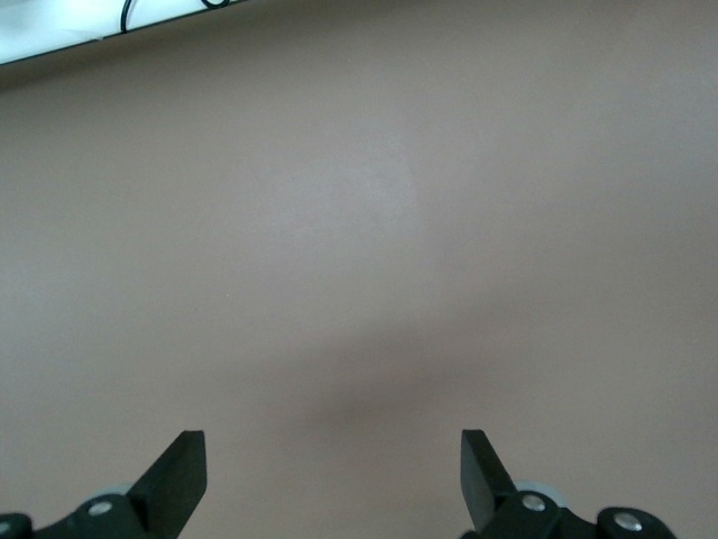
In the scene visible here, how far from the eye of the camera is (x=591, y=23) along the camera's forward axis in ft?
1.784

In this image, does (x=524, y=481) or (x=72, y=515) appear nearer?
(x=72, y=515)

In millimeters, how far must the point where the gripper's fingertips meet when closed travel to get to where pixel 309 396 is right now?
429

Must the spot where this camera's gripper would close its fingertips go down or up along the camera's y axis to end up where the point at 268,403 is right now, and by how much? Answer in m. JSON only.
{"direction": "down", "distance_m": 0.110}

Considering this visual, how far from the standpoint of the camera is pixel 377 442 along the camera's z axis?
0.580 m

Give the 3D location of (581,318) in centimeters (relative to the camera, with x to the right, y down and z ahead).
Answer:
(28.8, 5.8, 56.7)

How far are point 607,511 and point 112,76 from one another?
66.8 cm

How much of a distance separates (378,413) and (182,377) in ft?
0.874

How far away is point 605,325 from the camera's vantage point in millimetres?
568

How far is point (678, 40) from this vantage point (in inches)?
21.42

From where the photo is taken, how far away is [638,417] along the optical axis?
57.5cm

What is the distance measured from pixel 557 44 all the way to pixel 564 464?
0.547m

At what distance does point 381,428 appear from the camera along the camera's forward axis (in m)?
0.579

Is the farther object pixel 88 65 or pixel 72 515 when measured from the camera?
pixel 88 65

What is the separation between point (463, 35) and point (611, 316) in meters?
0.409

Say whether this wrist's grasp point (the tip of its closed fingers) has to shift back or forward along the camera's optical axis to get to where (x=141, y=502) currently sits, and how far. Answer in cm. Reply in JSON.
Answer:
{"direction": "back", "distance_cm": 4.8}

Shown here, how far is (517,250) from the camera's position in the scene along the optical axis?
1.846ft

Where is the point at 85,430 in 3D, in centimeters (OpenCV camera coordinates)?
(-37.5, 21.2, 58.4)

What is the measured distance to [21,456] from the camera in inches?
23.15

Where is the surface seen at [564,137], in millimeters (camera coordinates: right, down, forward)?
(259, -175, 553)

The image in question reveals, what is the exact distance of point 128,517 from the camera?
0.104 m

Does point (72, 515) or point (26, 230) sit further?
point (26, 230)

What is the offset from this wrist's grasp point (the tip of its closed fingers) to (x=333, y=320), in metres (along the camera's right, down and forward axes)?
(-0.027, -0.002, 0.406)

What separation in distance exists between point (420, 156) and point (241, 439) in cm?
44.2

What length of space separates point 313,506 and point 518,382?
323mm
